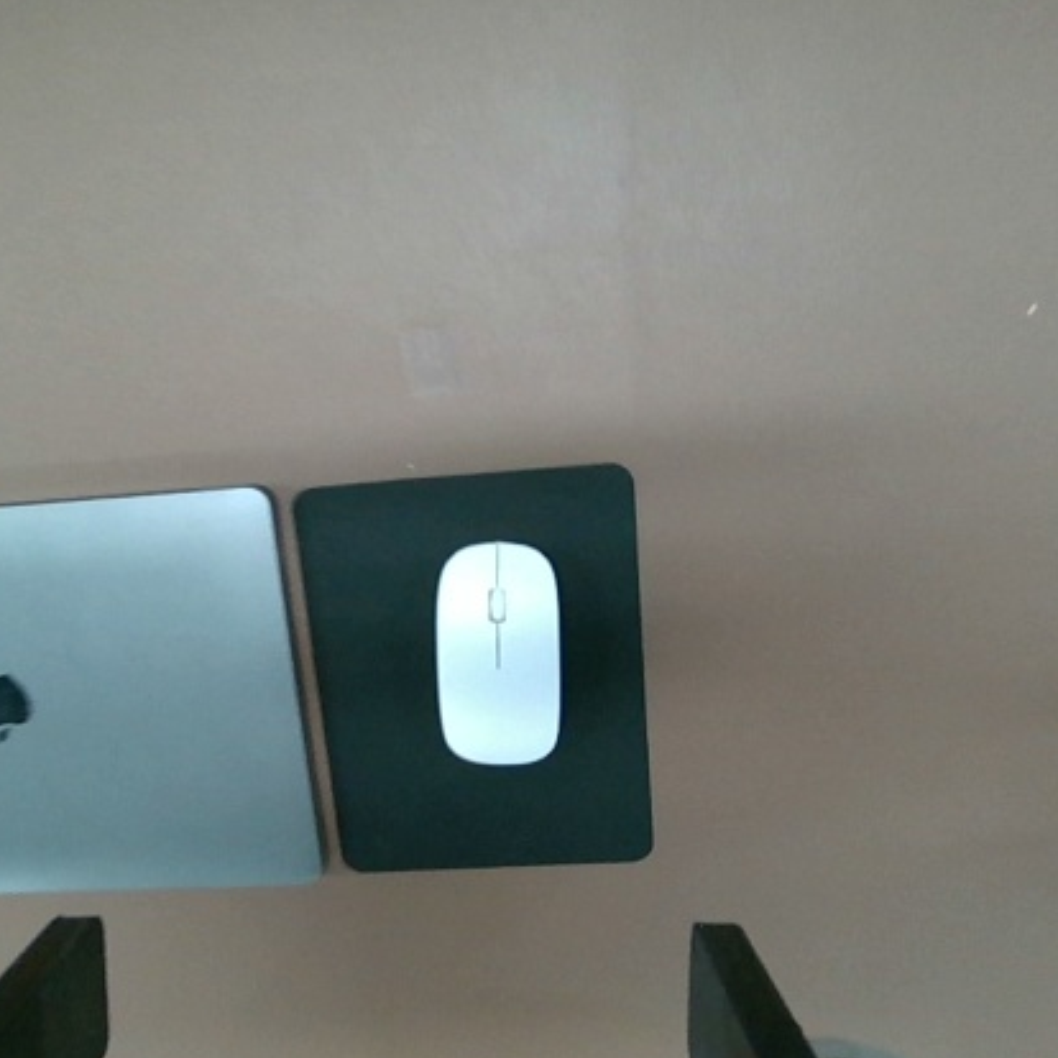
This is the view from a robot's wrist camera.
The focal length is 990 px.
Operator: Which side of the mouse, right or left in the camera view, faces away from the silver laptop?
1: left
2: right
Robot: 2
Operator: Would the gripper need to open wider for the silver laptop than for the mouse?
1: yes
2: no
Robot: 1
Operator: If the robot was trying to centre the silver laptop, did its aim overshoot to the left?
1: no
2: yes
Robot: 1
Operator: In a smallest-to-largest lineup, would putting the mouse before the silver laptop be a mistake?
1: no
2: yes
Robot: 1
